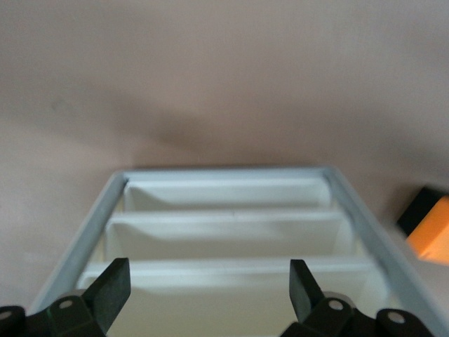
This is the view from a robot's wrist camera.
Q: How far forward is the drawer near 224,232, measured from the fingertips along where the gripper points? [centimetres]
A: Roughly 13.1 cm.
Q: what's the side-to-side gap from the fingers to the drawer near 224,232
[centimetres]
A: 0.8 cm right.
